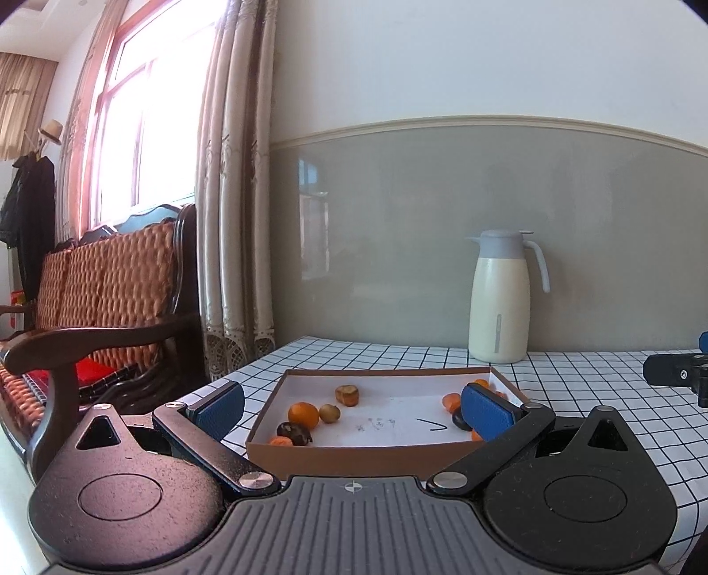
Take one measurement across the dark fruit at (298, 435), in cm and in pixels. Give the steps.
Actual size ≈ 4.1 cm
Edges: (279, 424), (309, 442)
Size in pixels = √((309 − 279)² + (442 − 424)²) = 35 px
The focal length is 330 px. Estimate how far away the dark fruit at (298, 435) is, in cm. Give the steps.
Distance = focal length × actual size / size in pixels = 330 × 4.1 / 35 = 38.7 cm
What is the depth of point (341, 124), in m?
0.816
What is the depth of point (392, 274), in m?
0.820
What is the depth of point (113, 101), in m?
1.366
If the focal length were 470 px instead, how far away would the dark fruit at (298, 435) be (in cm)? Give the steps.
Distance = focal length × actual size / size in pixels = 470 × 4.1 / 35 = 55.1 cm
